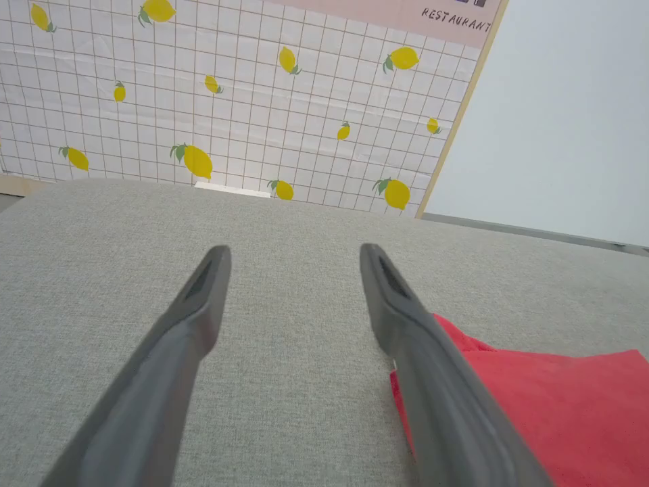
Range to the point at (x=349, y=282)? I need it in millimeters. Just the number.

314

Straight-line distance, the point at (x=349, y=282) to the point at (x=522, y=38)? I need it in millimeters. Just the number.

1072

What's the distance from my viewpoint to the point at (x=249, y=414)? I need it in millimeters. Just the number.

195

